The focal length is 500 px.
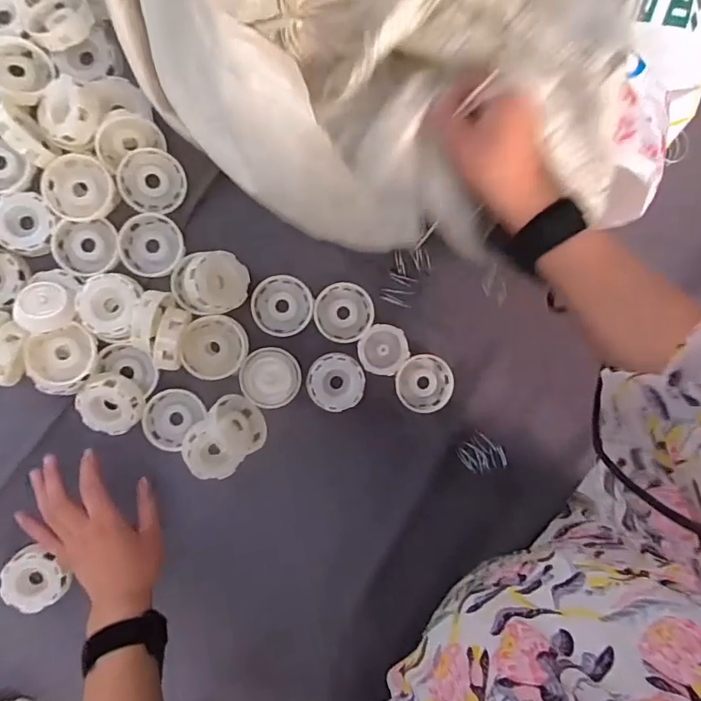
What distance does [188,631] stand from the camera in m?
0.565

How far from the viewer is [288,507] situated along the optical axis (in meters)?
0.606

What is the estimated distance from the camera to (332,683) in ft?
1.862

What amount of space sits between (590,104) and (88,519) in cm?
52.1

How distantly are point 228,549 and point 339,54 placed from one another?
52.6 centimetres

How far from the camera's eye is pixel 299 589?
59.4 centimetres

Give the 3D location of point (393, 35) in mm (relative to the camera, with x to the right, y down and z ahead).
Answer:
(31, -231, 365)

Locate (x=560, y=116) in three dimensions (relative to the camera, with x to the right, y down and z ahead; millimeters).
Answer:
(152, -169, 359)

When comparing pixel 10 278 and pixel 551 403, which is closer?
pixel 10 278

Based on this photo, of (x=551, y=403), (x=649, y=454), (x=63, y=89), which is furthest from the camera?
(x=551, y=403)

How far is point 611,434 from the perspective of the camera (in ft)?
1.270

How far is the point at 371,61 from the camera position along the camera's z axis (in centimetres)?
37.5

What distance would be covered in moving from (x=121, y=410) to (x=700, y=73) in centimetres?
62.1

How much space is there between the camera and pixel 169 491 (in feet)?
1.893

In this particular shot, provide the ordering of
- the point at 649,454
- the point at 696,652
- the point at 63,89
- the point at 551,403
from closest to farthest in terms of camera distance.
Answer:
the point at 696,652
the point at 649,454
the point at 63,89
the point at 551,403

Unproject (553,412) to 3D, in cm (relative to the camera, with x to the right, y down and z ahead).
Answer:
(22.1, 6.7, 54.8)

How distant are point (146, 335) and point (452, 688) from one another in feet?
1.214

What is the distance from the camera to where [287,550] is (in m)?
0.602

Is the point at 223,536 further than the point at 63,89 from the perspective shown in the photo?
Yes

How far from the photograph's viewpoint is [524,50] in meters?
0.346

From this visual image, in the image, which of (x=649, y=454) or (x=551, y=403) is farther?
(x=551, y=403)

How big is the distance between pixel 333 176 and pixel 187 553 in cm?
45.1

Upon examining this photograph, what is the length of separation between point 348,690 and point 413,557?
15.8cm
